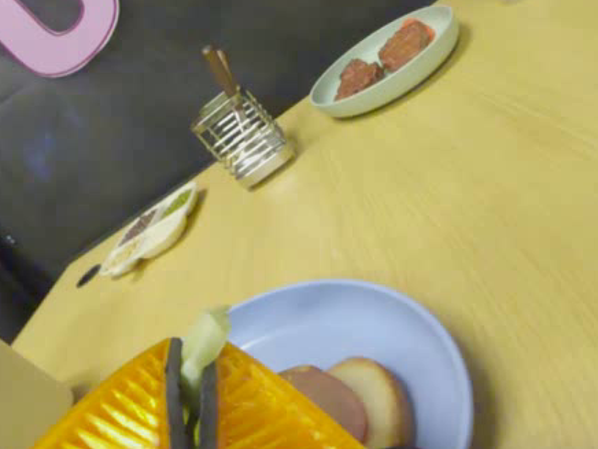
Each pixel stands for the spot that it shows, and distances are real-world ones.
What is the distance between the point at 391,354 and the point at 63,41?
825mm

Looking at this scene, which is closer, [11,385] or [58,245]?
[11,385]

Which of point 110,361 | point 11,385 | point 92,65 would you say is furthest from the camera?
point 92,65

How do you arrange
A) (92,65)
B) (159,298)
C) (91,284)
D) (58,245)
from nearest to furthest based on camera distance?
(159,298) < (91,284) < (92,65) < (58,245)

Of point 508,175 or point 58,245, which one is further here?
point 58,245

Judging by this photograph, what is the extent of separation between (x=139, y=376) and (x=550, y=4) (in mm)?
519

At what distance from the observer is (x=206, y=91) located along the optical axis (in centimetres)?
76.5

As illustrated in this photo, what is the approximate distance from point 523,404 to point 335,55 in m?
0.730

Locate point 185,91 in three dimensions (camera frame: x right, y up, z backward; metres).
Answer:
(-0.200, 0.276, -0.761)

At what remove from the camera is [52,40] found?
0.685 m

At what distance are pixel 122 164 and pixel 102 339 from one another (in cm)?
51.8

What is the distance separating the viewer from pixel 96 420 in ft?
0.307

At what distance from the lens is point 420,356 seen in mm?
170

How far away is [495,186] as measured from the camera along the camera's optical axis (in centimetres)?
25.7

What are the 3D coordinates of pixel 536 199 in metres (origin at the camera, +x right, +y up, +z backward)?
(0.133, 0.010, -0.224)

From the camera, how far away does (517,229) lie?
0.219m

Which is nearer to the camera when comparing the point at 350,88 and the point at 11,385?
the point at 11,385

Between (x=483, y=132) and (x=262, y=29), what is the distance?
1.782ft

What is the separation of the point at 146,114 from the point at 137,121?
23 mm

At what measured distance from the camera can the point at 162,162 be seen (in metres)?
0.832

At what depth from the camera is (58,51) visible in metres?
0.698

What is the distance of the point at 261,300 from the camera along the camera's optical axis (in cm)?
25.4

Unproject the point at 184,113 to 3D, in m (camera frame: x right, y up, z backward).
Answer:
(-0.207, 0.234, -0.784)
